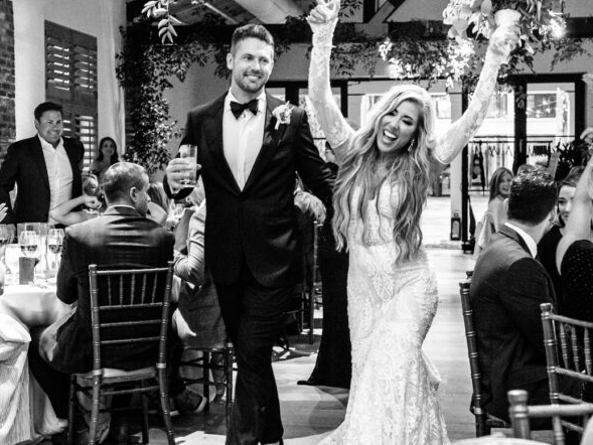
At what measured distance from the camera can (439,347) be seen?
6.87 meters

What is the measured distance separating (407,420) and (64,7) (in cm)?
805

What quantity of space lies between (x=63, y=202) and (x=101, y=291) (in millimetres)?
3186

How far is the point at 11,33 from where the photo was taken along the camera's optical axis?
8567 millimetres

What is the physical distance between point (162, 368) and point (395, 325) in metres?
1.25

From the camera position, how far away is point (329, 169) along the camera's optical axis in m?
3.80

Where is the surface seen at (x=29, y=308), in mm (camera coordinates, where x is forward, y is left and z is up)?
(4430, 1265, -408)

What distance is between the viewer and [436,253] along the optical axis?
43.3 ft

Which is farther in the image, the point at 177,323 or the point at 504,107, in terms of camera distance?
the point at 504,107

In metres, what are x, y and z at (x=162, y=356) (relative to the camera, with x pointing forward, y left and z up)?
(4.09, 0.59, -0.59)

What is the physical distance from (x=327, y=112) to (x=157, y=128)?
8.95 m

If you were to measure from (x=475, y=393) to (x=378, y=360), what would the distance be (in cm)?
36

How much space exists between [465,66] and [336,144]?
7.90m

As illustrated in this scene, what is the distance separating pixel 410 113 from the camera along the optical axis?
131 inches

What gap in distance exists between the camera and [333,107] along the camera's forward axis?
343 cm

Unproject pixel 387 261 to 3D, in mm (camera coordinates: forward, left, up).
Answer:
(3338, -325, -139)

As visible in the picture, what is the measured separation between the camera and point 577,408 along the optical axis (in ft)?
5.49

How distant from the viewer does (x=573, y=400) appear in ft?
9.49

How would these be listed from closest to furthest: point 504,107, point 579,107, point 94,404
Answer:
point 94,404 < point 579,107 < point 504,107

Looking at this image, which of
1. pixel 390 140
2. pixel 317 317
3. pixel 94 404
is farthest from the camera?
pixel 317 317

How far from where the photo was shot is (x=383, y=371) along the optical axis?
328 cm

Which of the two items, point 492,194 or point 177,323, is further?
point 492,194

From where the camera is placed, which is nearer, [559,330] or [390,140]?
[559,330]
